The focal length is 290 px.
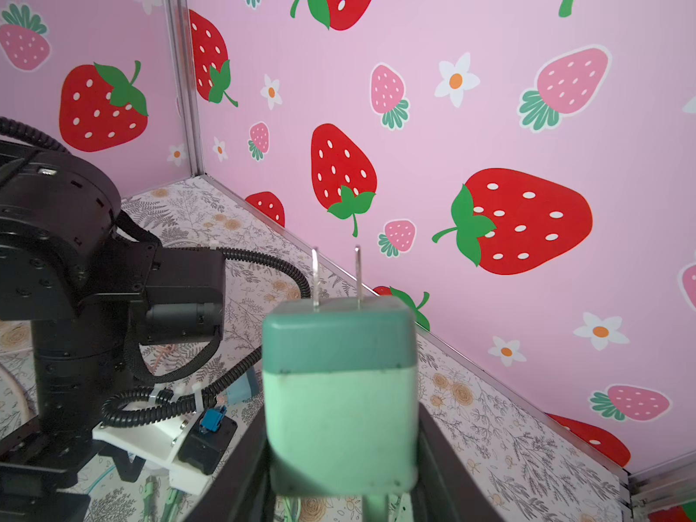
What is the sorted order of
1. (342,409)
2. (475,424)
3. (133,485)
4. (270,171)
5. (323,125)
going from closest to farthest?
(342,409)
(133,485)
(475,424)
(323,125)
(270,171)

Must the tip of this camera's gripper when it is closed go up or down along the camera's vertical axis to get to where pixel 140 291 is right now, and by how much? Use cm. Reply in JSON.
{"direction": "up", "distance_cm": 3.0}

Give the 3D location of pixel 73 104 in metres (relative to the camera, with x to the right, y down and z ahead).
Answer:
(-0.573, -0.306, 0.594)

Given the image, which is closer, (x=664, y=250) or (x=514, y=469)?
(x=664, y=250)

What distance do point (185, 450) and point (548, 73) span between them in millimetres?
535

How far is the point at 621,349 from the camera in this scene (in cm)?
44.7

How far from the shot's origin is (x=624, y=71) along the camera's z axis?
329 millimetres

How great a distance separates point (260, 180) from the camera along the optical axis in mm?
759

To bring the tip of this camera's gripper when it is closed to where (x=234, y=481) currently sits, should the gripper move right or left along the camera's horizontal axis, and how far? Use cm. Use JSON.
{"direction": "left", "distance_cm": 2.3}

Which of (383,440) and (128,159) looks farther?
(128,159)

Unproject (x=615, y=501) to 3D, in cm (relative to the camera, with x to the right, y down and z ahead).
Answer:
(41.3, 34.7, 46.4)

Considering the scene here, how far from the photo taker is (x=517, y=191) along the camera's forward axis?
17.26 inches

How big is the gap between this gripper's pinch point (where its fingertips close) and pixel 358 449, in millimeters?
20

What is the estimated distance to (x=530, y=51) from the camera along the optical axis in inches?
14.34

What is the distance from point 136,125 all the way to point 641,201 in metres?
0.98

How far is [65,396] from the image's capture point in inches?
7.96

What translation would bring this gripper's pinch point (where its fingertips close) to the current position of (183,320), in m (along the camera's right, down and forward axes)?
(-0.120, -0.007, 0.121)

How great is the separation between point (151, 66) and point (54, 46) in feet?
0.57

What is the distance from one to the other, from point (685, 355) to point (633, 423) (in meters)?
0.14

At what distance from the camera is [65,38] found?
1.765 ft

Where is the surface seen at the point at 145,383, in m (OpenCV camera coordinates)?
(-0.184, 0.104, 0.264)

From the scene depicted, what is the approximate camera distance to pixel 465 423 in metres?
0.50

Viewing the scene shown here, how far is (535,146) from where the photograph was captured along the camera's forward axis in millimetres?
404

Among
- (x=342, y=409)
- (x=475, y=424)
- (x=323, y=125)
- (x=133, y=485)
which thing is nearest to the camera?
(x=342, y=409)

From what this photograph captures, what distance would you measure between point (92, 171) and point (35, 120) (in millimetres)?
627

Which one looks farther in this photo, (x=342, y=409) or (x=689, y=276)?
(x=689, y=276)

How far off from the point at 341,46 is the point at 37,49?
1.824 feet
